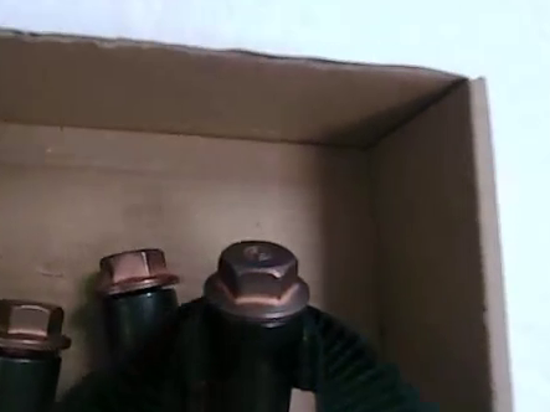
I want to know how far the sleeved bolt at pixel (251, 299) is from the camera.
110 millimeters
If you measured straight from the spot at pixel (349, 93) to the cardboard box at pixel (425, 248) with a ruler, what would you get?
38 millimeters
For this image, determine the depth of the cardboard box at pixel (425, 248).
125 millimeters
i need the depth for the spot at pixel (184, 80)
119 millimeters
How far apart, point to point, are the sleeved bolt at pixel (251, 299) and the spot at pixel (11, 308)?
53 millimeters
